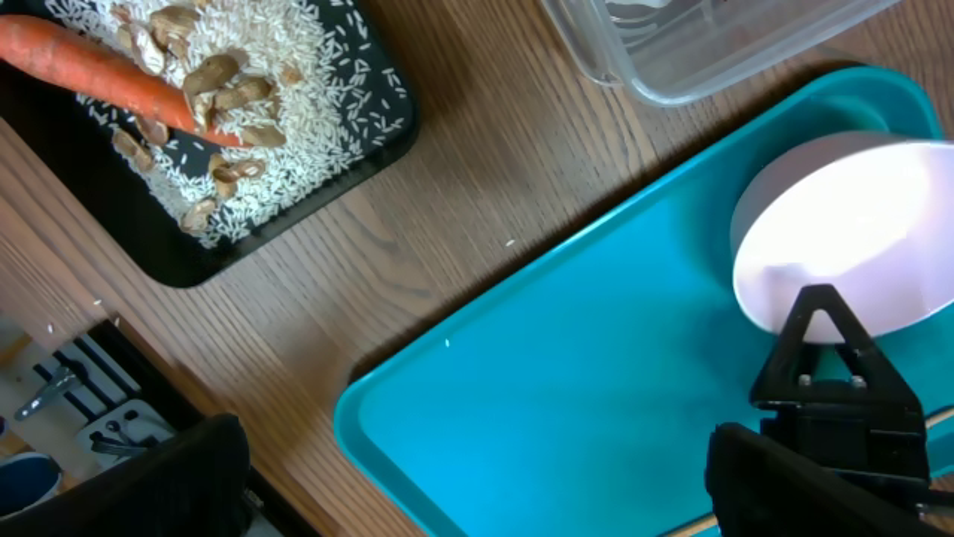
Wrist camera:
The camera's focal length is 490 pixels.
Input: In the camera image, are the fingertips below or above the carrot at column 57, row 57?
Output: below
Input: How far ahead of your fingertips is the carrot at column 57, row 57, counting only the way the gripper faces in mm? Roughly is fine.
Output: approximately 198 millimetres
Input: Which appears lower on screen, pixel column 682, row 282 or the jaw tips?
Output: the jaw tips
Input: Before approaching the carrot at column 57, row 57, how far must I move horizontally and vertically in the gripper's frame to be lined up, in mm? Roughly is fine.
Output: left by 216 millimetres and up by 62 millimetres
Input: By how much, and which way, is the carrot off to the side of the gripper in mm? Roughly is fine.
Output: left by 216 millimetres
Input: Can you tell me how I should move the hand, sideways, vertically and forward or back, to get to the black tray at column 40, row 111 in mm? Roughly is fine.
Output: left by 249 millimetres, up by 34 millimetres and forward by 213 millimetres
